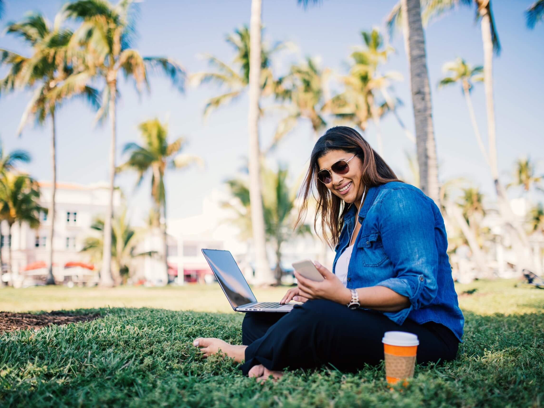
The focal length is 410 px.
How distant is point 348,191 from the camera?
2.46m

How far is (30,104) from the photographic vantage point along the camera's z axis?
19189 mm

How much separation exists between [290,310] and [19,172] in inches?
1248

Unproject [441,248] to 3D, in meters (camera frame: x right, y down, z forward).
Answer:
(0.90, 0.24, 2.20)

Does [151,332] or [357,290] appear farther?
[151,332]

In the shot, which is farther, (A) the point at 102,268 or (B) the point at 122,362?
(A) the point at 102,268

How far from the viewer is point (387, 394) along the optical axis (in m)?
1.72

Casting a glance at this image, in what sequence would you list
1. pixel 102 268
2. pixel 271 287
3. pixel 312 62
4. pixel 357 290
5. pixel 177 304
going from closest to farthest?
pixel 357 290
pixel 177 304
pixel 271 287
pixel 102 268
pixel 312 62

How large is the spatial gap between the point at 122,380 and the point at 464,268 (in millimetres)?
25304

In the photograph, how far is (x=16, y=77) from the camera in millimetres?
19133

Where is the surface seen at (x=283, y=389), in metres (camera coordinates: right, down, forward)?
(0.05, 0.84, 1.86)

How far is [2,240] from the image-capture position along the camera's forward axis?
36700 mm

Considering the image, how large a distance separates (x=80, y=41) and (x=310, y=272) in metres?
19.2

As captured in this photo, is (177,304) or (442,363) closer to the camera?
(442,363)

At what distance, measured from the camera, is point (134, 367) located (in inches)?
87.5

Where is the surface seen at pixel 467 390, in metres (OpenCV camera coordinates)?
(0.87, 0.83, 1.84)

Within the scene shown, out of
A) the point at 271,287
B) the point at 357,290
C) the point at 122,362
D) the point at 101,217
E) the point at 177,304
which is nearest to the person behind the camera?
the point at 357,290

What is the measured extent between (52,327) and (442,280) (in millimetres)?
2953

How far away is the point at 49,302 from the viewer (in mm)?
9158

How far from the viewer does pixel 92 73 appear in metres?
18.0

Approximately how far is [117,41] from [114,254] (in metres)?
14.5

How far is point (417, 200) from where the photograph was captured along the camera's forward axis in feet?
6.72

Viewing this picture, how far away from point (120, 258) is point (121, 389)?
27206 mm
